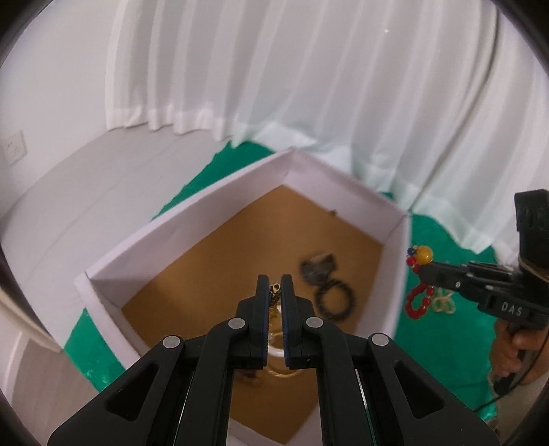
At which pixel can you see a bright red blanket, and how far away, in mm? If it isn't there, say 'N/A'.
N/A

